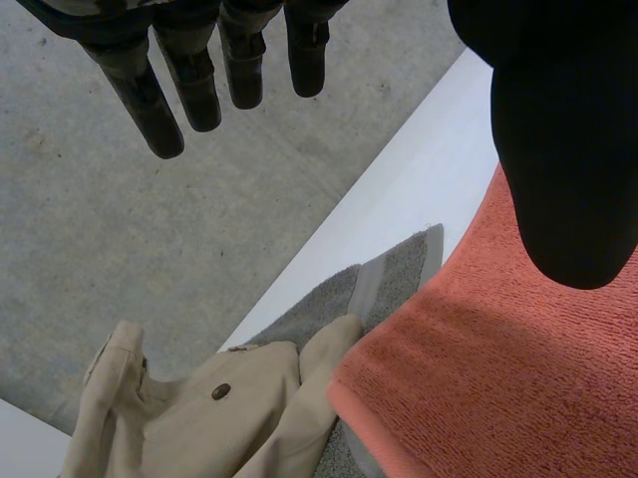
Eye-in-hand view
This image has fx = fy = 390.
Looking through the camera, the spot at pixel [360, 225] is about 0.533 m away.
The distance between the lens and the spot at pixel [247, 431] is 0.254 m.
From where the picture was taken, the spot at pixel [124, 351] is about 0.323 m away.
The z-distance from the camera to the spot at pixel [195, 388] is 0.348 m.
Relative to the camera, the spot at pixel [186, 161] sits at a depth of 0.626 m.
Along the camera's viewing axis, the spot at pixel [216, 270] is 0.654 m out.
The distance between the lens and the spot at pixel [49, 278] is 0.577 m.
